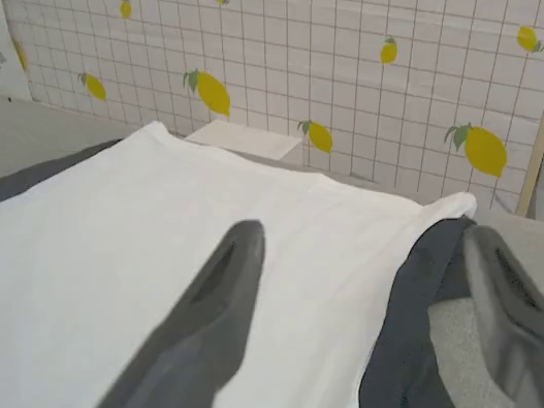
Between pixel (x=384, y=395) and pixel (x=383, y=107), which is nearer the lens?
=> It's pixel (x=384, y=395).
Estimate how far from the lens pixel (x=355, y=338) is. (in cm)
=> Its depth is about 29.9 centimetres.
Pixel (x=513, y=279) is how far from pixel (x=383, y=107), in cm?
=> My estimate is 93.0 centimetres.
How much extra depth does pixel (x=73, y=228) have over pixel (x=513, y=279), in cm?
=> Pixel (x=73, y=228) is farther by 31.6 centimetres.
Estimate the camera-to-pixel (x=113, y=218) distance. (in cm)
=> 41.5 centimetres, roughly.
